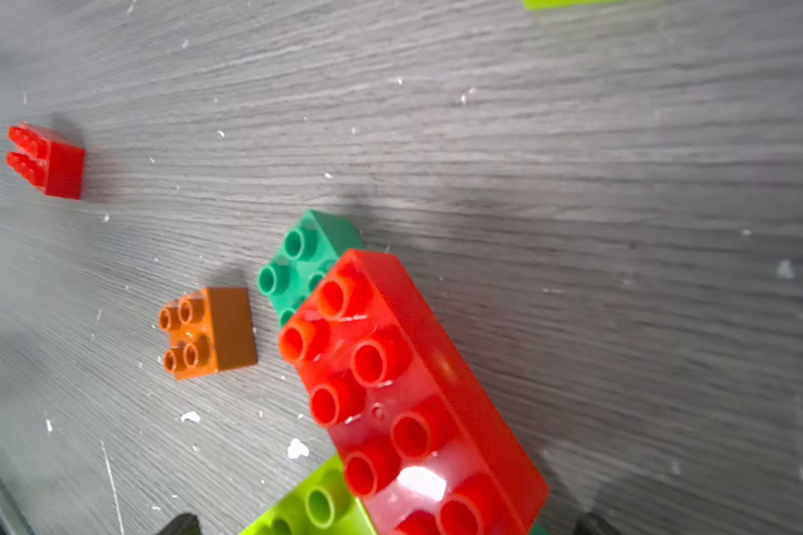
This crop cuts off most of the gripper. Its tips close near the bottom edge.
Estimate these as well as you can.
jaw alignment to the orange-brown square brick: left: 7.5 cm, up: 1.1 cm
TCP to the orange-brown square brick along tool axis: 7.6 cm
